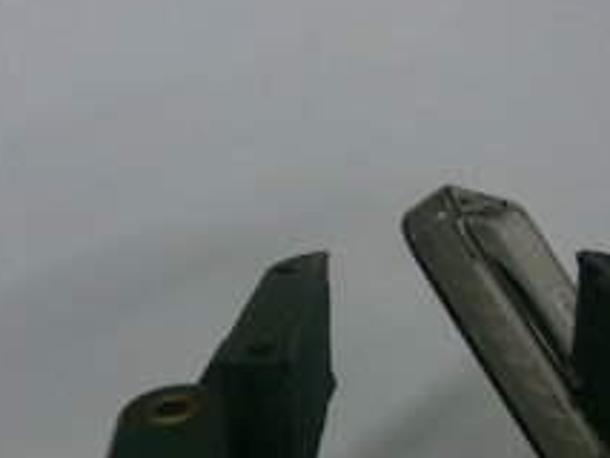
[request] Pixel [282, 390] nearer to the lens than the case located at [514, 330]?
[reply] yes
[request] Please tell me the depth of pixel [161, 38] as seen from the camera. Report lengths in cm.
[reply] 29.1 cm
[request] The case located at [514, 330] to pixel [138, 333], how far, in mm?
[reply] 157 mm
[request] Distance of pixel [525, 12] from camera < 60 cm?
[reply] yes
